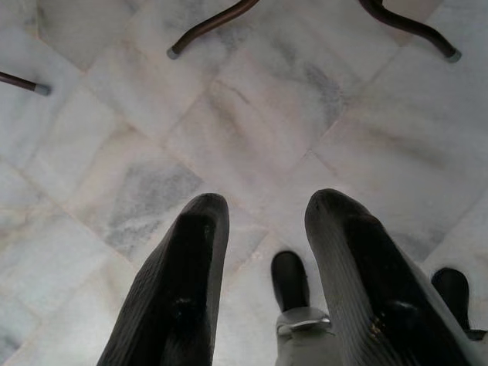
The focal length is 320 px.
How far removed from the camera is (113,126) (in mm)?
763

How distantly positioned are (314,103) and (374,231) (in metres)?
0.675

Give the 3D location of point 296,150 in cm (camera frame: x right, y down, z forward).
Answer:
(12.0, -7.4, 69.4)

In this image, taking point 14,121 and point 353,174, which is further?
point 14,121

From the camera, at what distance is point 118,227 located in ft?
2.390

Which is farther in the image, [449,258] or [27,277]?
[27,277]

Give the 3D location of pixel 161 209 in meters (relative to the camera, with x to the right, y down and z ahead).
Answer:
(-0.190, 0.060, 0.719)

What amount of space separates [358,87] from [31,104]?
836 mm

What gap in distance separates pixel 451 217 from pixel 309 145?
0.332 m

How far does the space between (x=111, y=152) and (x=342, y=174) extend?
1.804 feet

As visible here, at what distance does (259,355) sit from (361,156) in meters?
0.480

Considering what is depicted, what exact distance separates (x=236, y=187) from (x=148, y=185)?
210 millimetres

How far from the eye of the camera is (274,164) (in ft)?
2.287

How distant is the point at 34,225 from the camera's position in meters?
0.761

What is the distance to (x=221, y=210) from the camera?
0.092 meters

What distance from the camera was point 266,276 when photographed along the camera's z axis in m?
0.667

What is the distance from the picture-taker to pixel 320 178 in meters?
0.680

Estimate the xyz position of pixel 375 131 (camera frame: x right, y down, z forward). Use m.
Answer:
(0.292, -0.114, 0.678)

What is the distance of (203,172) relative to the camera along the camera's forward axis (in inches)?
28.18

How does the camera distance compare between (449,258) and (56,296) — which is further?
(56,296)

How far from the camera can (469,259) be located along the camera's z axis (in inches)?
24.55
